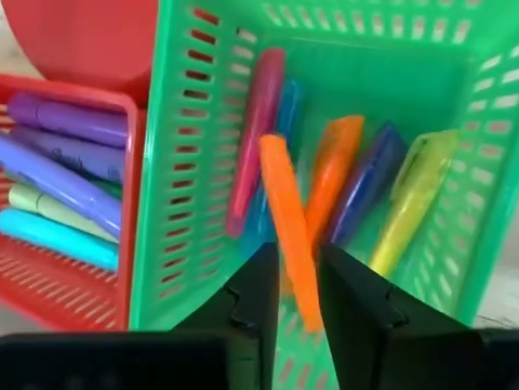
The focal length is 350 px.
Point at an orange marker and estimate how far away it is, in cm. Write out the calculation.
Location: (338, 146)
Endpoints: (313, 173), (343, 184)
Apparent size = sqrt((343 - 313)**2 + (184 - 173)**2) = 32 px
Physical size ~ 1.2 cm
Distance from the camera = focal length * physical size / apparent size = 350 * 1.2 / 32 = 13.1 cm
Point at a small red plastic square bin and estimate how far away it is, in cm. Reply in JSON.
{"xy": [71, 296], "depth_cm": 18.3}
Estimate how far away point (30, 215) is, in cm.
21.6
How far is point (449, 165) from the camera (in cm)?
12.9
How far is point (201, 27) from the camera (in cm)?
12.7
